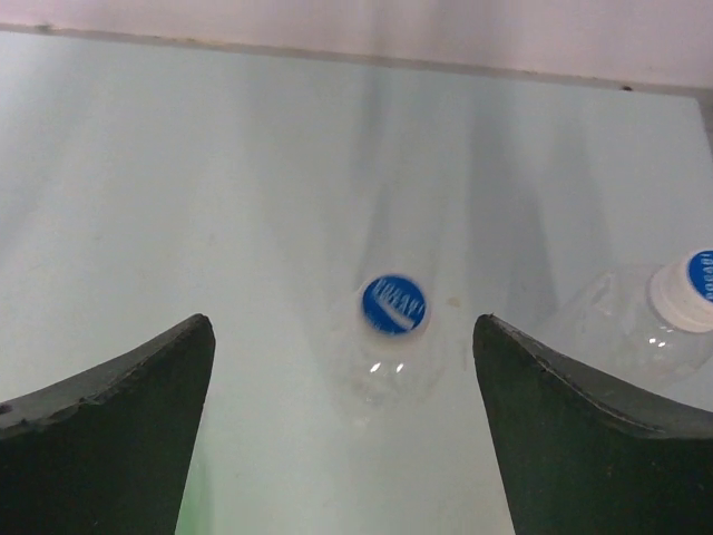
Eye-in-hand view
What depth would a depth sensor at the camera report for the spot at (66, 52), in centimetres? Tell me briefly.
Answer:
I'd say 53.2 cm.
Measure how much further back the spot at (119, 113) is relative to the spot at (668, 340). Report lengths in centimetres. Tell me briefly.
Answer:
Around 28.1 cm, I think.
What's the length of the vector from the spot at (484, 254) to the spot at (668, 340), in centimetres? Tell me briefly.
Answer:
~22.5 cm
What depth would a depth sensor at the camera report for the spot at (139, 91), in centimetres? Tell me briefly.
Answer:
About 51.0 cm from the camera.
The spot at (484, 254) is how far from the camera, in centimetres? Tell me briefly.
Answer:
43.4 cm from the camera.
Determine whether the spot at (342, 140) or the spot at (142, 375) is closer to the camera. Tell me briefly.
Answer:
It looks like the spot at (142, 375) is nearer.
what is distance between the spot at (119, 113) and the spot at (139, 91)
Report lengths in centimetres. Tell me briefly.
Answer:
It's about 3.4 cm.
